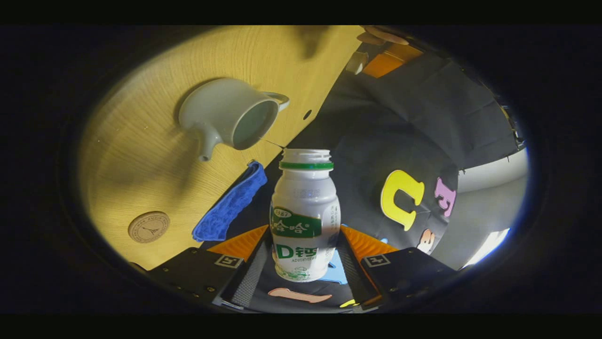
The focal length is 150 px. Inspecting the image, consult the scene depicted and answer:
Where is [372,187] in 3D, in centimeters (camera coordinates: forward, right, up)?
(58.0, 30.4, -1.3)

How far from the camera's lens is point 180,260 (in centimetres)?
6.1

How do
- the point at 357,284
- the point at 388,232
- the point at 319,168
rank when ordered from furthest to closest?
the point at 388,232 → the point at 319,168 → the point at 357,284

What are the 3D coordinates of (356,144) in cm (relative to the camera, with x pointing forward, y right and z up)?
(61.0, 25.1, 19.4)

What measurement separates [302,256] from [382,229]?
583mm

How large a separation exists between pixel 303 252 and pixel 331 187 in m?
0.064

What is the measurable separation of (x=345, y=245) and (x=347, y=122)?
0.665 m

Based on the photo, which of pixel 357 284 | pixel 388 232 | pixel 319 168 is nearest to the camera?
pixel 357 284

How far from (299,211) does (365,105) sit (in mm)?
766

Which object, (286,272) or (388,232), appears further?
(388,232)

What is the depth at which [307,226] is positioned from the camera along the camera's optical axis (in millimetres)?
109

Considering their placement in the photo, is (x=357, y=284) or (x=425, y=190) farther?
(x=425, y=190)

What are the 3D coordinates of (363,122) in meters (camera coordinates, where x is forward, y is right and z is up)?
(0.628, 0.308, 0.330)

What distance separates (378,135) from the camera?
2.019 feet

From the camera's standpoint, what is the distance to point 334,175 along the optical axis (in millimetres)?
578

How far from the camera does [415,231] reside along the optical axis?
1.864 ft

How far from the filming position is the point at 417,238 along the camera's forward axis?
56.6 cm

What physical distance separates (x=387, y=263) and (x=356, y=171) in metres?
0.554

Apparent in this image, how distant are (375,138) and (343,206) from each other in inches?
15.01

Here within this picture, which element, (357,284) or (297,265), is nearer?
(357,284)

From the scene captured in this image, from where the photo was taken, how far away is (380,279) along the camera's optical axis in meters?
0.055

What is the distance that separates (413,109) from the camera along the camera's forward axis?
0.621 metres
